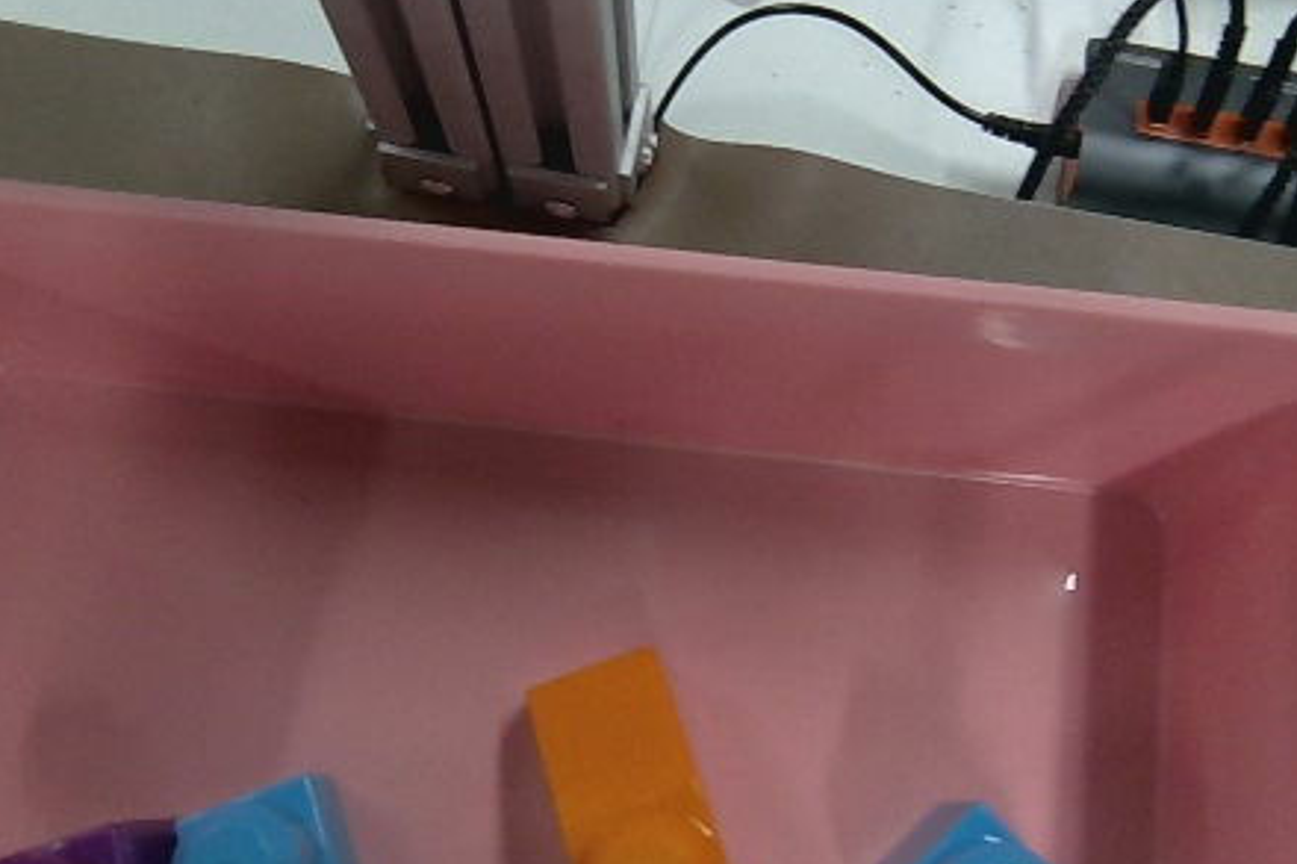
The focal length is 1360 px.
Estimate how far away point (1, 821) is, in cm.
32.1
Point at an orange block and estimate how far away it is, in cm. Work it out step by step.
Location: (608, 732)
Endpoints: (560, 833), (703, 786)
Apparent size = sqrt((703 - 560)^2 + (833 - 786)^2) = 151 px
True size: about 3.2 cm
Distance = focal length * true size / apparent size = 1360 * 3.2 / 151 = 28.8 cm
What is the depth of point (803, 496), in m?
0.342
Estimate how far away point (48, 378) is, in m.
0.351
